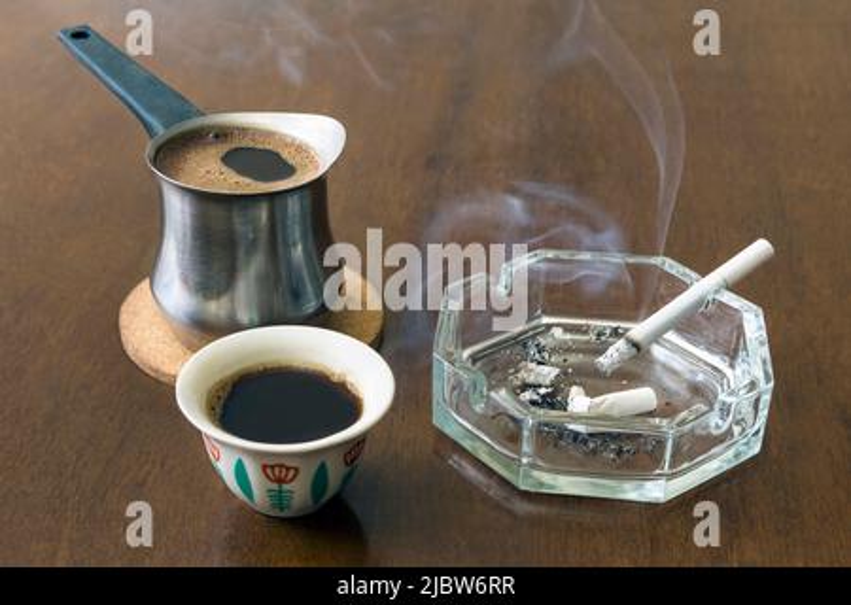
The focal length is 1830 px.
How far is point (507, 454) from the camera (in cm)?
56.4
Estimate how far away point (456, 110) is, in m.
0.789
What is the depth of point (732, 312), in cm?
61.7
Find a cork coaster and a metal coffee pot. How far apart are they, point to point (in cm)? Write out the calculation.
Cork coaster: pixel (174, 354), depth ≈ 60.7 cm
Metal coffee pot: pixel (225, 229), depth ≈ 58.4 cm
Gap in the image plane ≈ 4.5 cm
Depth gap = 60.7 − 58.4 = 2.3 cm
Straight-line distance = √(gap in the image plane² + depth gap²) = √(4.5² + 2.3²) = 5.1 cm
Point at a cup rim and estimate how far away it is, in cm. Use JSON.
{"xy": [286, 333], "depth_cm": 57.1}
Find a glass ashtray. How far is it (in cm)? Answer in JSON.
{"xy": [570, 341], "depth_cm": 63.8}
